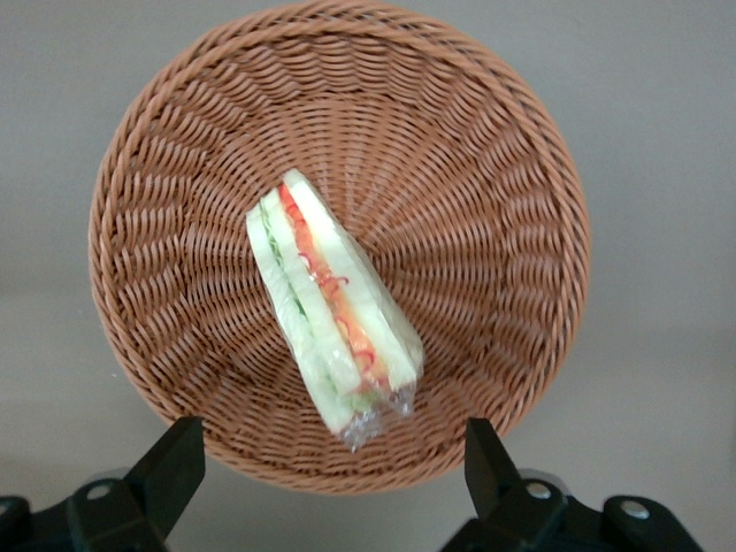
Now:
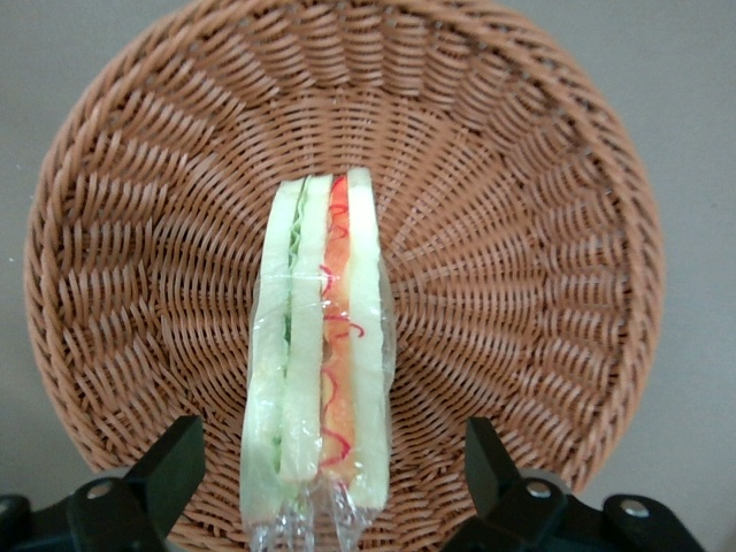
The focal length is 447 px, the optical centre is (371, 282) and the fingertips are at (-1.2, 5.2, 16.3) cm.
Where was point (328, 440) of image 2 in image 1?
[359, 358]
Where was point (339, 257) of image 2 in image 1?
[306, 240]
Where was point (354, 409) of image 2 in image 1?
[364, 330]
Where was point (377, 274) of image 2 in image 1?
[339, 235]
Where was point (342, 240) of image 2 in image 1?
[303, 228]
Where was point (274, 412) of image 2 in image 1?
[317, 360]
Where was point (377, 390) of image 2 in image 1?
[373, 309]
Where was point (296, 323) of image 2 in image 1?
[302, 299]
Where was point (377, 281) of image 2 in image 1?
[341, 240]
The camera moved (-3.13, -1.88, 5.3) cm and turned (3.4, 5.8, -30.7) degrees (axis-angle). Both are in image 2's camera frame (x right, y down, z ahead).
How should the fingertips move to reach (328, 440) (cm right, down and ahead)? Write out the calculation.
Same point in image 1: (359, 358)
Lens distortion: small
With the camera's turn undone = (359, 358) rotated by (-3.4, -5.8, 30.7) degrees = (270, 356)
Shift in y = 356 - 440 = -84 px
Pixels from centre = 356 - 282 = 74 px
Depth = (focal length × move down - pixels from centre × move ahead) / shift = (447 × (-1.88) - 74 × 5.3) / (-84) = (-840.36 - 392.2) / (-84) = -1232.56 / (-84) = 14.7 cm
Right of the camera = (x - centre x) × depth / focal length = (328 - 371) × 14.7 / 447 = -1.4 cm
Down from the camera = (y - centre y) × depth / focal length = (440 - 282) × 14.7 / 447 = 5.2 cm
From the fingertips = (right, down, depth) - fingertips = (-1.4, 5.2, 14.7) - (-1.2, 5.2, 16.3) = (-0.2, 0.0, -1.6) cm
Would the fingertips close on that exact spot? yes
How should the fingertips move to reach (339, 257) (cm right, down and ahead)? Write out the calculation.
Same point in image 1: (306, 240)
Lens distortion: small
With the camera's turn undone = (306, 240) rotated by (-3.4, -5.8, 30.7) degrees = (286, 225)
Shift in x = 286 - 339 = -53 px
Pixels from centre = 286 - 371 = -85 px
Depth = (focal length × move right - pixels from centre × move ahead) / shift = (447 × (-3.13) - (-85) × 5.3) / (-53) = (-1399.11 - (-450.5)) / (-53) = -948.61 / (-53) = 17.9 cm
Right of the camera = (x - centre x) × depth / focal length = (339 - 371) × 17.9 / 447 = -1.3 cm
Down from the camera = (y - centre y) × depth / focal length = (257 - 282) × 17.9 / 447 = -1.0 cm
From the fingertips = (right, down, depth) - fingertips = (-1.3, -1.0, 17.9) - (-1.2, 5.2, 16.3) = (-0.1, -6.2, 1.6) cm
Would the fingertips close on that exact spot? no
